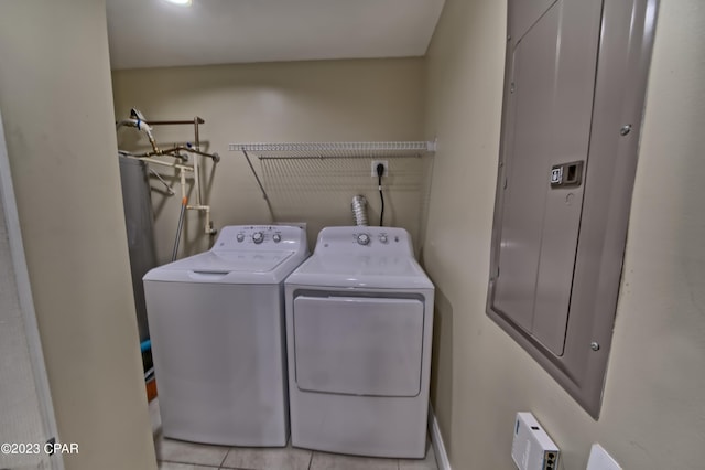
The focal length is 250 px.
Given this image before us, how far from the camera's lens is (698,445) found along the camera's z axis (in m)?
0.29

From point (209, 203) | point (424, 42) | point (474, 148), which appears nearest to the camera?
point (474, 148)

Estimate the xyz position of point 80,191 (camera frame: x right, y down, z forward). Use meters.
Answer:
(-0.78, -0.12, 0.71)

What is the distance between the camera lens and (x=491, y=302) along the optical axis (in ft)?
2.52

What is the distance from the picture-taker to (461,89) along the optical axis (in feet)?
3.58

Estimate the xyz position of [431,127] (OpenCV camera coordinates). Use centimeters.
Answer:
(51, -70, 163)

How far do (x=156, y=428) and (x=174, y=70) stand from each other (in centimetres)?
246

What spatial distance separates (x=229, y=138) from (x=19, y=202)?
1537 millimetres

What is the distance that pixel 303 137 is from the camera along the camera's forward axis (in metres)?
1.91

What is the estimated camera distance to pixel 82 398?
72cm

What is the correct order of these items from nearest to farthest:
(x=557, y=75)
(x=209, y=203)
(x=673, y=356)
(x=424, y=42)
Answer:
(x=673, y=356) → (x=557, y=75) → (x=424, y=42) → (x=209, y=203)

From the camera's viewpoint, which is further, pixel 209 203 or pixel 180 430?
pixel 209 203

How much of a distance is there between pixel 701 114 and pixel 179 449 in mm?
2153

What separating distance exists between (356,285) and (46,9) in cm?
123

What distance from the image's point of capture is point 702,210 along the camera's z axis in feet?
0.95

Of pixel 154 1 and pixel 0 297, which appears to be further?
pixel 154 1

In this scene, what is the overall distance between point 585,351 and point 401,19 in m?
1.77

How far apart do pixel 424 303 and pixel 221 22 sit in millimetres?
1938

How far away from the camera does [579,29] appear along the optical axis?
45 centimetres

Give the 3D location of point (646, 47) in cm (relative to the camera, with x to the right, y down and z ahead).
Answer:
(40, -26, 34)

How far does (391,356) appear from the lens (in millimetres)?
1164

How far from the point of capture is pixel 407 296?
3.77 feet
